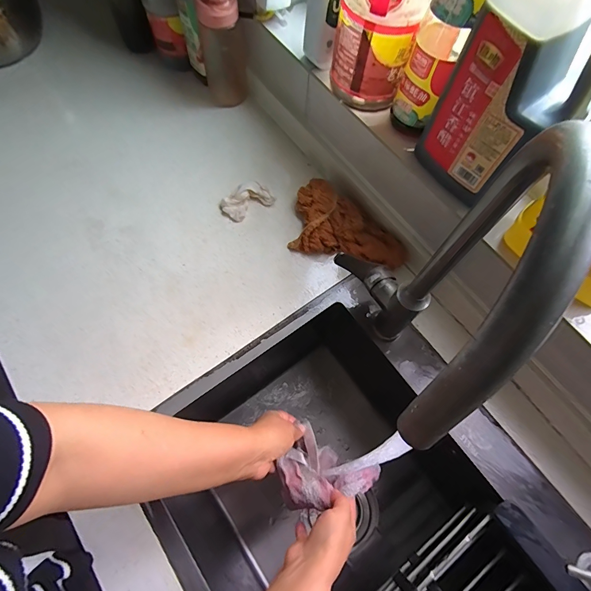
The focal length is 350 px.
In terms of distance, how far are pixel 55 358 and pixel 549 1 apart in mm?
684

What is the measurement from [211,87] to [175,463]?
0.673m

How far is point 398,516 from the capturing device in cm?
76.2

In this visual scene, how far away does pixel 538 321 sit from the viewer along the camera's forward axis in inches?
5.38

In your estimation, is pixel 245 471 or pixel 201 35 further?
pixel 201 35

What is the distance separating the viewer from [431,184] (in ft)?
1.740

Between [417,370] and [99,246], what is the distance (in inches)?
21.55

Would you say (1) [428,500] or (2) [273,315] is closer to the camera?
(2) [273,315]

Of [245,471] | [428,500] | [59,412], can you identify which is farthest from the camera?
[428,500]

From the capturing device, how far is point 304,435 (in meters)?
0.516

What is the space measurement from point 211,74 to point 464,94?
495 millimetres

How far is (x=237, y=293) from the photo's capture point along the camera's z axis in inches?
21.89

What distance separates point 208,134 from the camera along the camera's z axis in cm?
67.1

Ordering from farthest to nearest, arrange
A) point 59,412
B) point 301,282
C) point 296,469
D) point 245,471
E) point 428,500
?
point 428,500 > point 301,282 > point 296,469 > point 245,471 > point 59,412

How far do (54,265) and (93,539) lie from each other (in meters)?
0.406

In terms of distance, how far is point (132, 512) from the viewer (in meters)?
0.453

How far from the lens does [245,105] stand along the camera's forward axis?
2.347 feet

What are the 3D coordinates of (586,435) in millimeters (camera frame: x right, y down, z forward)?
(403, 193, 488)

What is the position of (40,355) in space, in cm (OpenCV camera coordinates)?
(-36.9, 8.7, 50.9)

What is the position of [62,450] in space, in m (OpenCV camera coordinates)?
(-0.190, 0.126, 0.286)

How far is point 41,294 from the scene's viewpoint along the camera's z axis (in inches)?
22.01

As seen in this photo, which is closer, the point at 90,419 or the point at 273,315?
the point at 90,419

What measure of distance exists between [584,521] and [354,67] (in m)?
0.668
